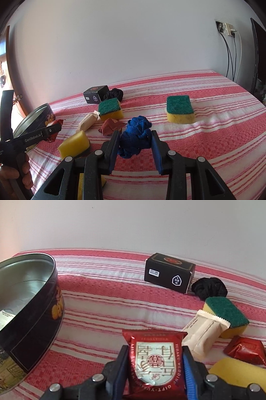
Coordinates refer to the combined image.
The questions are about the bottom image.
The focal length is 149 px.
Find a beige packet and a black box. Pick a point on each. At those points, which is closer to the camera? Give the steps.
Beige packet: pixel (205, 334), depth ≈ 16.9 cm
Black box: pixel (168, 276), depth ≈ 26.1 cm
Comparison: 16.9 < 26.1
Answer: beige packet
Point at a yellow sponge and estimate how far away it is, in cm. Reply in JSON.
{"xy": [241, 374], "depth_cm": 11.7}
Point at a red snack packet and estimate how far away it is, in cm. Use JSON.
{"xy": [155, 362], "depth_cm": 9.9}
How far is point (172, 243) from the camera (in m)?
0.41
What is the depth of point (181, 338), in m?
0.12
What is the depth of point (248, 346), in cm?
16.1
